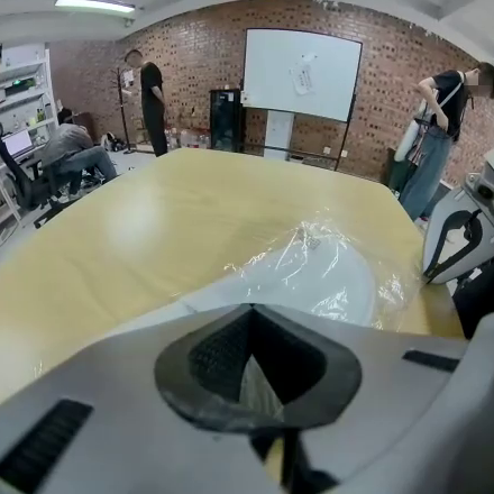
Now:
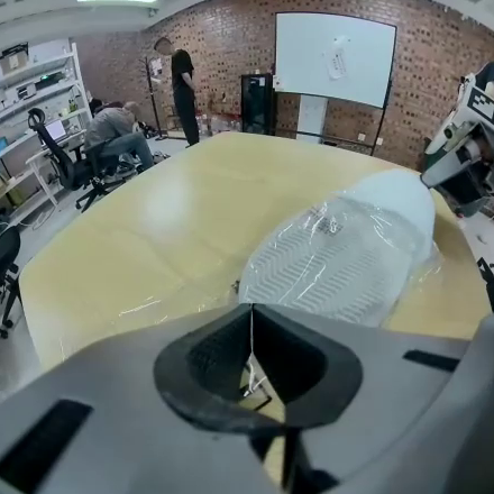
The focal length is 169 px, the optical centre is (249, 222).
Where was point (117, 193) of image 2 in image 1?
[61, 216]
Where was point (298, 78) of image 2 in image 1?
[265, 93]
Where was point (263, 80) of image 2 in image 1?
[232, 95]
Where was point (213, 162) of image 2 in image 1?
[161, 181]
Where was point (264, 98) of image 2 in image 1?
[233, 113]
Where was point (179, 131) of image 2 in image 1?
[147, 145]
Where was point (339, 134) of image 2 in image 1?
[305, 148]
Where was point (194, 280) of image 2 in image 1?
[117, 316]
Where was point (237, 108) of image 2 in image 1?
[206, 122]
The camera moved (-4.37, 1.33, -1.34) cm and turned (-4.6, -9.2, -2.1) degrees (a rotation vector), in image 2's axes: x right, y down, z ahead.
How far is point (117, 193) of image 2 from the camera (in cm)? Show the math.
In image 1: (61, 216)
Lens distortion: too large to triangulate
Depth ≈ 25.3 cm
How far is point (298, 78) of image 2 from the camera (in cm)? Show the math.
In image 1: (265, 93)
Lens distortion: too large to triangulate
Depth ≈ 142.9 cm
